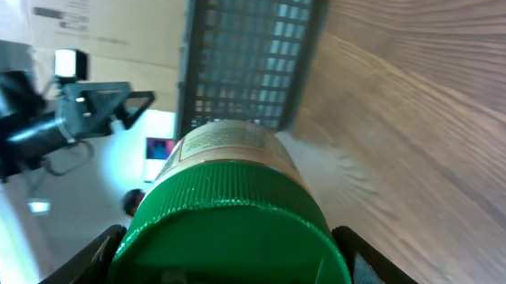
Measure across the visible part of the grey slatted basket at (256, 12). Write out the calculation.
Real size ≈ 27.0 cm
Edges: (182, 51), (308, 64)
Size in the image = sqrt((308 - 182)^2 + (64 - 51)^2) = 127 px
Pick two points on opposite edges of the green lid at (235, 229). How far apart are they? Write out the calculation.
Real size ≈ 5.3 cm
Edges: (128, 229), (329, 229)
Size in the image = 329 - 128 = 201 px
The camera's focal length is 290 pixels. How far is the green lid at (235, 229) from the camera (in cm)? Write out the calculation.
Depth = focal length * real size / size in the image = 290 * 5.3 / 201 = 7.6 cm
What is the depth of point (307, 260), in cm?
8.2
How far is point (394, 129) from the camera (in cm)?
38.4
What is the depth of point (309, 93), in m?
0.63
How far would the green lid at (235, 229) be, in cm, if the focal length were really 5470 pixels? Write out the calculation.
Depth = focal length * real size / size in the image = 5470 * 5.3 / 201 = 144.2 cm
